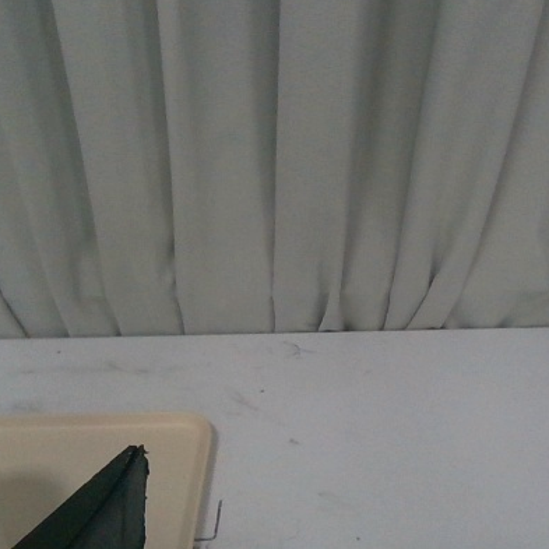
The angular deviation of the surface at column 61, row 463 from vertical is 89 degrees.
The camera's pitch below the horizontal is 26 degrees.
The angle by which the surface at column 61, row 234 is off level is 82 degrees.
